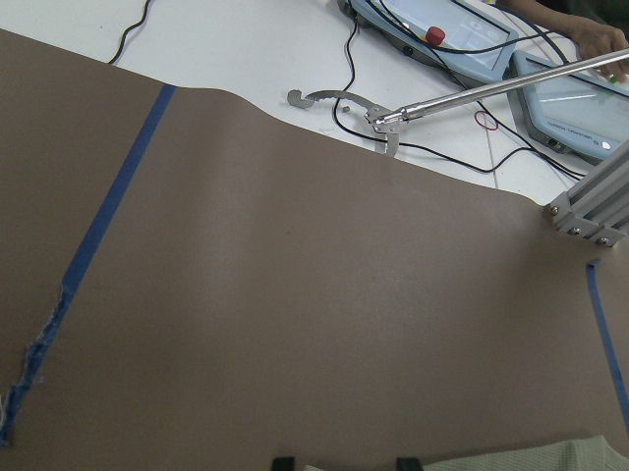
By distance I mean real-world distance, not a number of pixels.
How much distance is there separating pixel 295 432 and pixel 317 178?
0.198 m

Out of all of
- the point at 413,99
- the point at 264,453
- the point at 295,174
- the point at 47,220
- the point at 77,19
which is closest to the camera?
the point at 264,453

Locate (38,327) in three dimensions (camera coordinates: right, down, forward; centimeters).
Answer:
(-14.9, 4.8, 24.6)

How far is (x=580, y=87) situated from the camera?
0.858 metres

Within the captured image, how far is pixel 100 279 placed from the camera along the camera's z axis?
27.1cm

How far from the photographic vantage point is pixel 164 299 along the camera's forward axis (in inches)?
10.90

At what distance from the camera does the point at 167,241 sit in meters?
0.299

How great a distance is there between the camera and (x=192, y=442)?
23.9 centimetres

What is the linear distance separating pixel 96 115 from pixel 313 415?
26.3 centimetres

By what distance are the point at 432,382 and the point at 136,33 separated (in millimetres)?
530

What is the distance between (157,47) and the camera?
0.564 metres

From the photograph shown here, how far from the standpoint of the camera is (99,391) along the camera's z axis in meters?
0.238

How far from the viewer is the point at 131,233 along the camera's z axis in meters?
0.294

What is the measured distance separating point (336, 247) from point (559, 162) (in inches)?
20.70

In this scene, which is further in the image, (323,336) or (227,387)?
(323,336)

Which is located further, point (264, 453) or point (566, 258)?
point (566, 258)

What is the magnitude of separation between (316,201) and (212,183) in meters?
0.081

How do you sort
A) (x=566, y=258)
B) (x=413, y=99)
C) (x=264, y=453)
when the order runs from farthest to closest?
(x=413, y=99), (x=566, y=258), (x=264, y=453)

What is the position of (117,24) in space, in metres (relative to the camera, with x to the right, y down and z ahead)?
(-0.244, -0.265, 0.563)

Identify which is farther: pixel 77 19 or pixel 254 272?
pixel 77 19

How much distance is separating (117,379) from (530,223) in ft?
1.203

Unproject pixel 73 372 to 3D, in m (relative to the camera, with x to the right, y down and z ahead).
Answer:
(-0.127, 0.071, 0.239)

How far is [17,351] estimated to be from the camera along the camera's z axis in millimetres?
236
